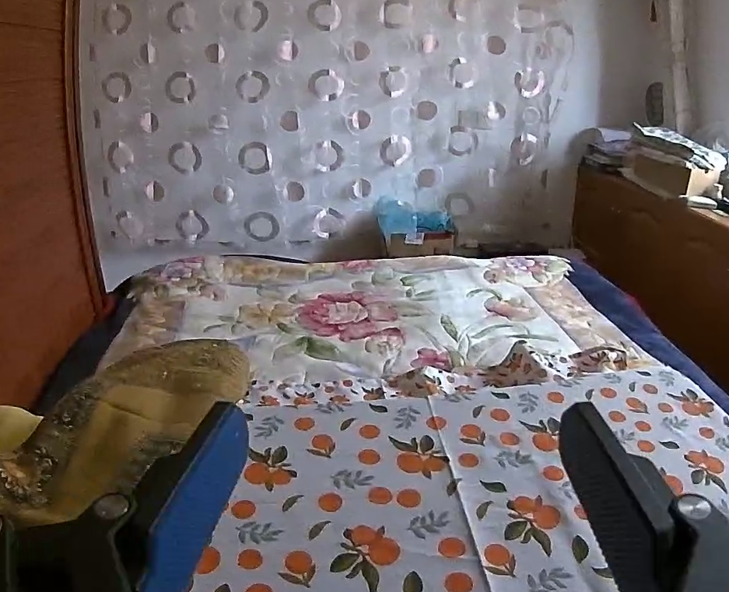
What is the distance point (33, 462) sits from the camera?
1.041 feet

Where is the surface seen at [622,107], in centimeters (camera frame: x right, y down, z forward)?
(130.8, -97.0, 208.1)

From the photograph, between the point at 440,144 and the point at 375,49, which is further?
the point at 440,144

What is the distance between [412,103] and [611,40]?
3.614ft

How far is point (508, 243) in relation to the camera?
224.6 centimetres

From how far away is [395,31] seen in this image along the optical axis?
1836mm

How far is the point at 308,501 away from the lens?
0.363 meters

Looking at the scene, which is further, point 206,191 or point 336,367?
point 206,191

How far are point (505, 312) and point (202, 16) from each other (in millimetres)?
1676

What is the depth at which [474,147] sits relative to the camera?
208.5 cm

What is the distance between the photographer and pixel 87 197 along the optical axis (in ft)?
3.722

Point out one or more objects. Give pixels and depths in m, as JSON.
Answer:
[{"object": "orange-print sheet", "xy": [415, 544], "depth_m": 0.324}, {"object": "circle-print curtain", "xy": [322, 92], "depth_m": 1.914}, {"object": "floral quilt", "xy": [353, 310], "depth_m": 1.261}, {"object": "low wooden cabinet", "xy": [727, 264], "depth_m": 1.312}, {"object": "folded yellow-brown patterned garment", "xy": [120, 427], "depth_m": 0.364}]

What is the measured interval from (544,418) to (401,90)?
5.936 ft

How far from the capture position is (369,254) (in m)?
2.225

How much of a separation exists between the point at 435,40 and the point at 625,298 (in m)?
1.341

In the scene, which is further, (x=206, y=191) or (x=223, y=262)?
(x=206, y=191)

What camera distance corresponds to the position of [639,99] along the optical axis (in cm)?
206.7

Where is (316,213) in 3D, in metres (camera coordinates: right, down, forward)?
(-0.217, -0.366, 2.127)
